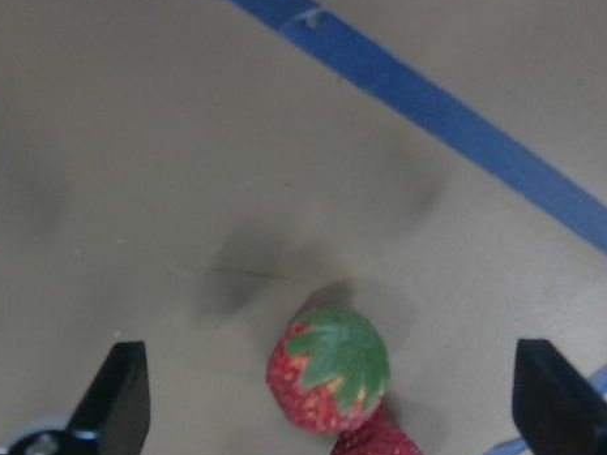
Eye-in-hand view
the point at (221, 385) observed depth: 0.19 metres
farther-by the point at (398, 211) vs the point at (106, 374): 0.03 metres
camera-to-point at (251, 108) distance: 0.14 metres
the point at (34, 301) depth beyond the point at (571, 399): 0.05 metres
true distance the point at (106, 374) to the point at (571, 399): 0.09 metres
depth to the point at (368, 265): 0.16 metres
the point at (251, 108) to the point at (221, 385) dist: 0.09 metres
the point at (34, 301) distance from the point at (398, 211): 0.10 metres
